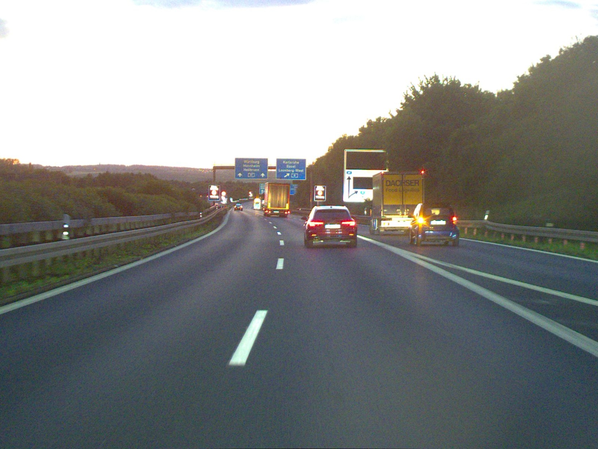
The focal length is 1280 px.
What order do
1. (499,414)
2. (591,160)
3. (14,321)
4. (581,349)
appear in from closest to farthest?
(499,414)
(581,349)
(14,321)
(591,160)

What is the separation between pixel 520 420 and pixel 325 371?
294 centimetres

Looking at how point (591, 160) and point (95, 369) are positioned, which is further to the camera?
point (591, 160)

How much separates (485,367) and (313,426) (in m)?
3.61

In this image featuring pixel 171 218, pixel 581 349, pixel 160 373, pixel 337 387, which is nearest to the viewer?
pixel 337 387

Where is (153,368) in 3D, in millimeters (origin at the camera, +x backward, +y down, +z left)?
(-11807, 1320, 1339)

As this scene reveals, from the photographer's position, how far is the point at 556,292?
71.5 ft

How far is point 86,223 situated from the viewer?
98.1ft

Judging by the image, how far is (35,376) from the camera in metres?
11.3

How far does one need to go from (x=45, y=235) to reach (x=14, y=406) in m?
17.0

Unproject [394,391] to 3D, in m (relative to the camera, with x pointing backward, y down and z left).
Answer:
(-10.43, 1.35, -0.77)

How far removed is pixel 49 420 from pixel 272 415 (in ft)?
5.20

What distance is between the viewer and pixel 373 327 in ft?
52.0

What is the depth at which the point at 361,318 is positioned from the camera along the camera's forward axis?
56.5 ft

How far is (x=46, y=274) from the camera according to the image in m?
26.6

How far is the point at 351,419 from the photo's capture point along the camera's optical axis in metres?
9.14

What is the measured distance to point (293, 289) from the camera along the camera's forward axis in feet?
75.3

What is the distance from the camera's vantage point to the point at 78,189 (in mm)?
34062

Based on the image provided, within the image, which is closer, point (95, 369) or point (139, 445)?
point (139, 445)

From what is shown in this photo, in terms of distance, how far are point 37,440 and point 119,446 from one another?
1.83 feet

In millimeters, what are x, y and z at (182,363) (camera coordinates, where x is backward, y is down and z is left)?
(-12247, 1314, 1110)

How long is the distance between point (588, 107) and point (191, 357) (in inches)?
2667

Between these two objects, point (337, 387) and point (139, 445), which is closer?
point (139, 445)
